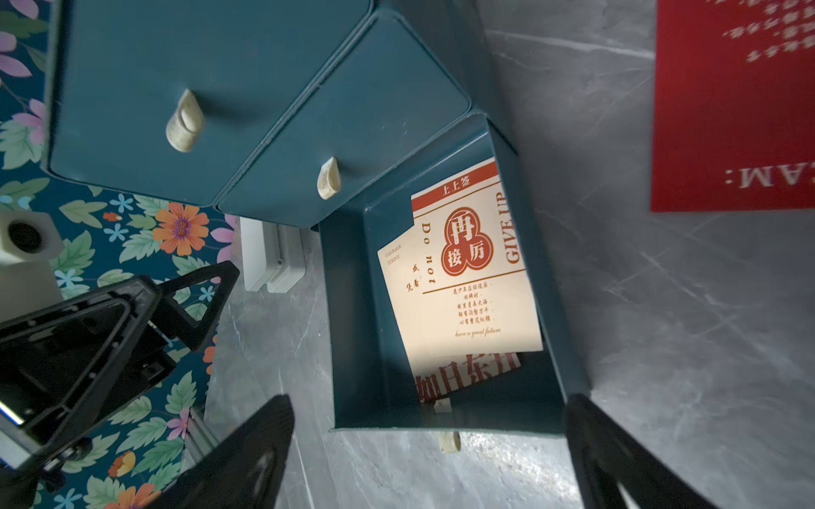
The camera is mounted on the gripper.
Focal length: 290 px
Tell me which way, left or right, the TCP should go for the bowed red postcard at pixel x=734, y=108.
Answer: right
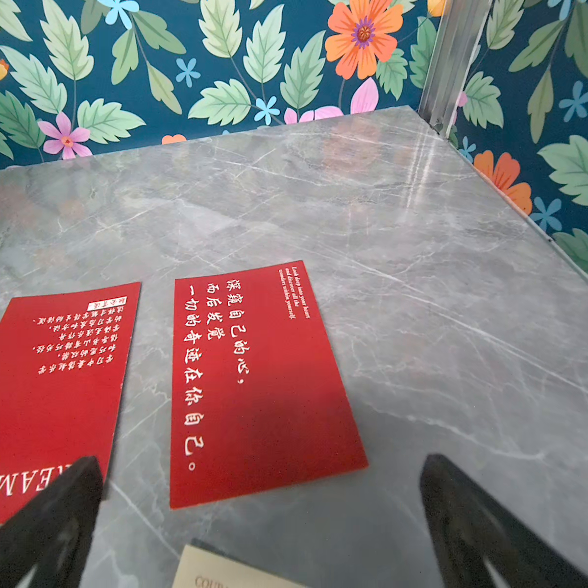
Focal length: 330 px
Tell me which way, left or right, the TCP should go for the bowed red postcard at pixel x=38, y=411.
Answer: left
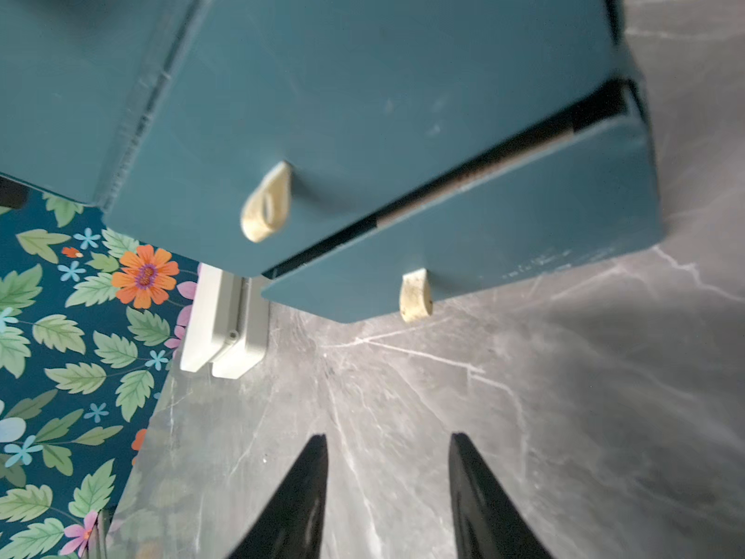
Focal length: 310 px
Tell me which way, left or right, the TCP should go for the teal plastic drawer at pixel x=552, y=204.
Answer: right
